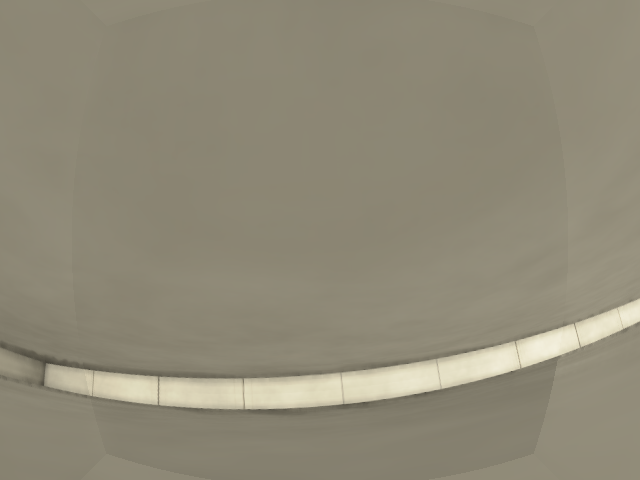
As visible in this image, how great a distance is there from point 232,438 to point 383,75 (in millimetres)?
194

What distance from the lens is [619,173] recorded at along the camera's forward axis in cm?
20.4

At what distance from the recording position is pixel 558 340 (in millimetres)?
1307

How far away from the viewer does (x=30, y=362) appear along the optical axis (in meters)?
1.201

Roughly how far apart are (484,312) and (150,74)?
0.690 meters

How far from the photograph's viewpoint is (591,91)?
132 millimetres

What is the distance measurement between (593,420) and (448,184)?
194 mm

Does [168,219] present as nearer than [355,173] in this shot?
No

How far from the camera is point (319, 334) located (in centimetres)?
59.1

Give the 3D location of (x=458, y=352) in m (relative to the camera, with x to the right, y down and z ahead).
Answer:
(0.623, 0.506, 1.268)

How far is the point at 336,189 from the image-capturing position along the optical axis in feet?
0.694

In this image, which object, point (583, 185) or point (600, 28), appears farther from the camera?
point (583, 185)

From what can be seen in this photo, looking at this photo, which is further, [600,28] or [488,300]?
[488,300]

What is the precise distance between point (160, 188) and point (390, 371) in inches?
53.73

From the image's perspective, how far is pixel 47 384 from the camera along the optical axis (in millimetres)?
1263

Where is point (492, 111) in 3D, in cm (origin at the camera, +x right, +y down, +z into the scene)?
(10.0, -7.5, 15.5)

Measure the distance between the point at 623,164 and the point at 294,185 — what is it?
0.303 m

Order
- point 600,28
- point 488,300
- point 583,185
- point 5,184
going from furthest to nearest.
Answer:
point 488,300 → point 583,185 → point 5,184 → point 600,28

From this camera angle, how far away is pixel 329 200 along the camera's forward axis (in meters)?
0.222

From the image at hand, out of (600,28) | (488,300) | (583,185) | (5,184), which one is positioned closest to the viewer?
(600,28)

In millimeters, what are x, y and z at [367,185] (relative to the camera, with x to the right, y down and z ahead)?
(32, -37, 210)

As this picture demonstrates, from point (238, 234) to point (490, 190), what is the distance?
0.675 feet

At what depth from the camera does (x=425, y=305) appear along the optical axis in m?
0.486
